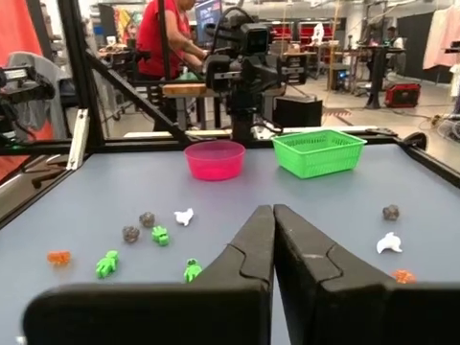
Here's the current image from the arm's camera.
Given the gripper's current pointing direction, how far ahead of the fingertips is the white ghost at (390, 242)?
22.0 cm along the approach axis.

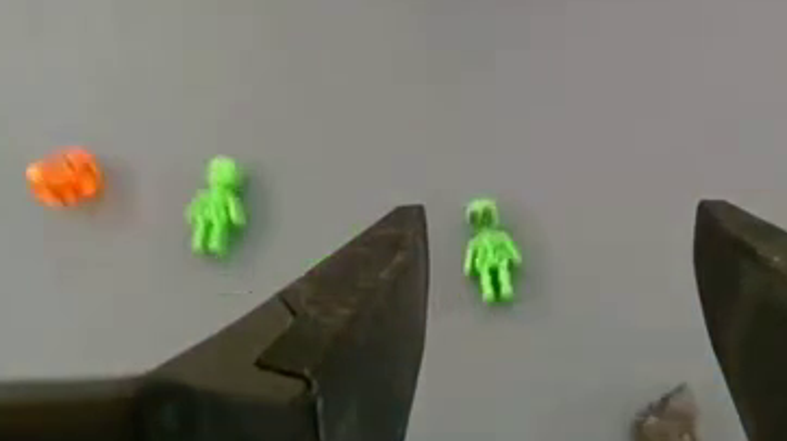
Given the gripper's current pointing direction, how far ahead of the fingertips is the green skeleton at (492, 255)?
11.2 cm along the approach axis.

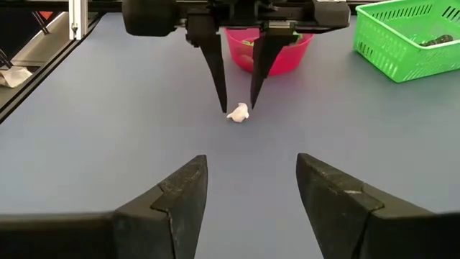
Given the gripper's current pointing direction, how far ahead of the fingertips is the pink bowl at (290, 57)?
20.3 cm along the approach axis.

